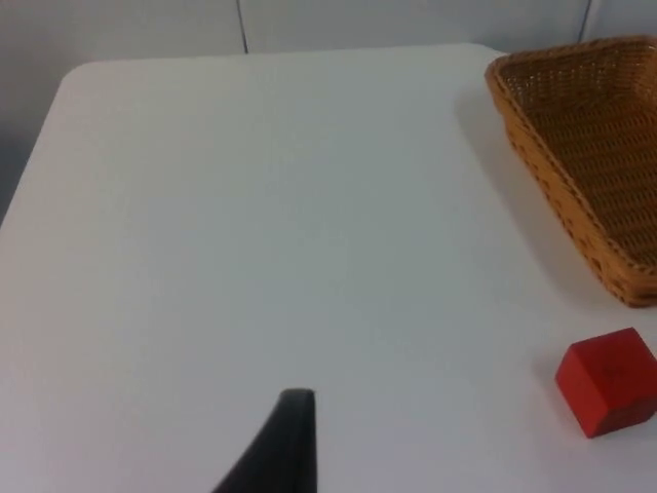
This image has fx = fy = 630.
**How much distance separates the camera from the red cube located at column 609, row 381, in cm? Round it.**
The red cube located at column 609, row 381 sits about 41 cm away.

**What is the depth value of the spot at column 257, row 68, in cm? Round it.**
About 73 cm.

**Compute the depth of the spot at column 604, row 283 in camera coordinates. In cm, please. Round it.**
About 51 cm from the camera.

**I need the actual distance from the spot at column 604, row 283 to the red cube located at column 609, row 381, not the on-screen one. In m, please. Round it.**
I'd say 0.12 m.

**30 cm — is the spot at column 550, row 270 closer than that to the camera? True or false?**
False

